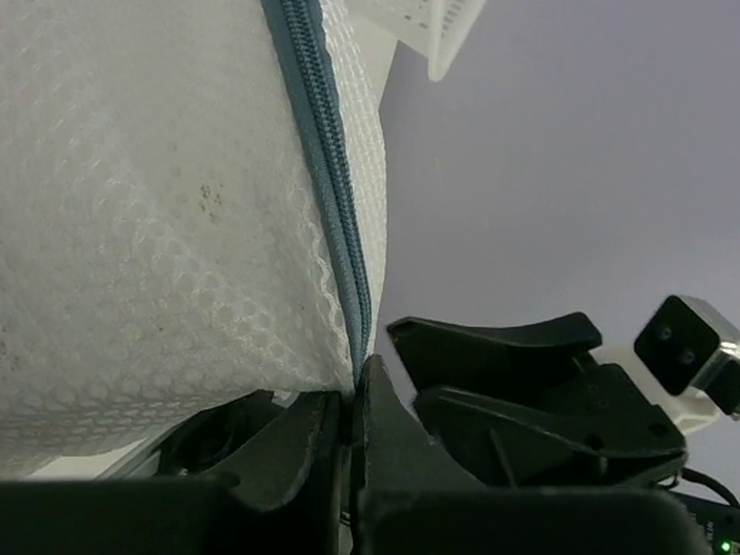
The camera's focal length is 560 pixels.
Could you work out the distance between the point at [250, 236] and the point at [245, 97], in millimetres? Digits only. 27
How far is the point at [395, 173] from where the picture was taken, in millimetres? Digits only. 737
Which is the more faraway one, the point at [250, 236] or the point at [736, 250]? point at [736, 250]
